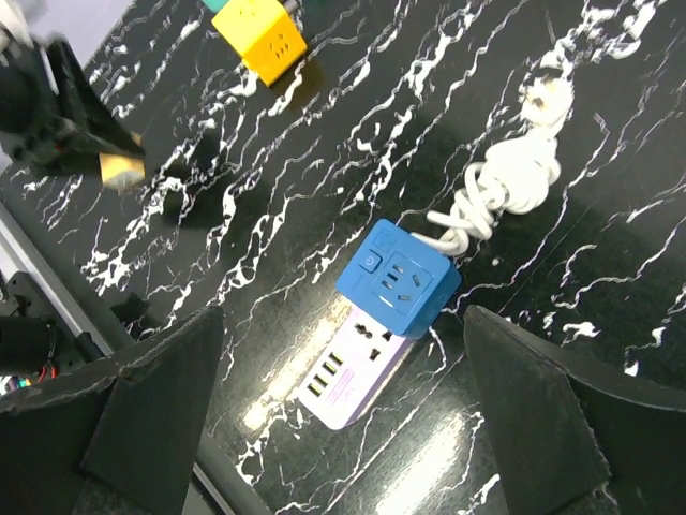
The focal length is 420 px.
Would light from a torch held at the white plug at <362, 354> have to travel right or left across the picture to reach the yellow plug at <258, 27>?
Left.
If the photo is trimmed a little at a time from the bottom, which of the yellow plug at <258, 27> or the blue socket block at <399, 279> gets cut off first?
The blue socket block.
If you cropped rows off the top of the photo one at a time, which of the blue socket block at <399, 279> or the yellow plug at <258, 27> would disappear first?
The yellow plug.
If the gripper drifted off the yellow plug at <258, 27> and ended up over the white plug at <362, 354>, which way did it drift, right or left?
Right.
